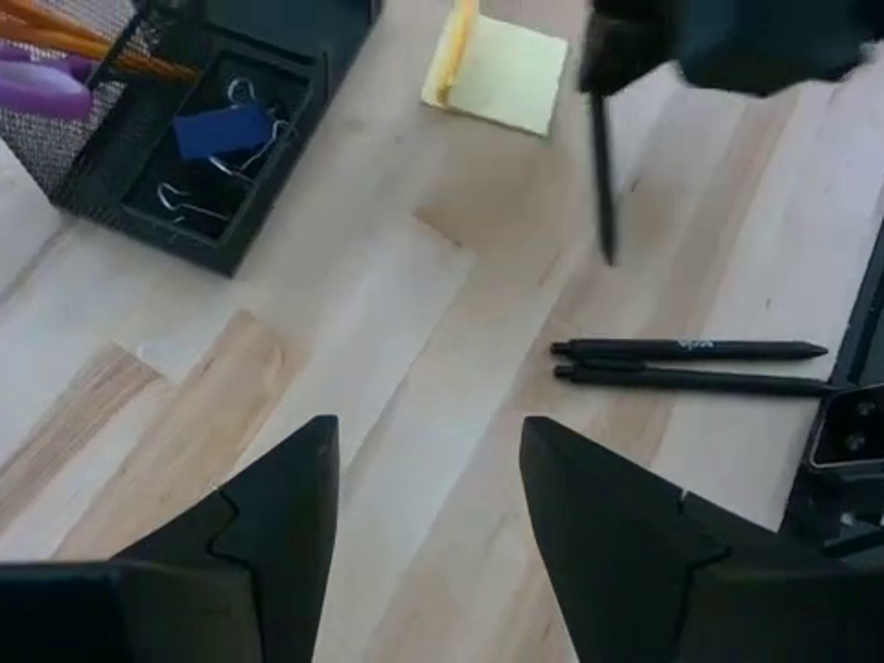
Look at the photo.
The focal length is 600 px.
How far forward along the tool axis does the black pen at (x=606, y=175) sit relative to the gripper's fingertips? Tell me briefly. Close to 25.8 cm.
how far to strafe and how far to raise or lower to aim at the black pen at (x=606, y=175)
Use a full sentence. The offset is 12.0 cm to the right and 2.6 cm up.
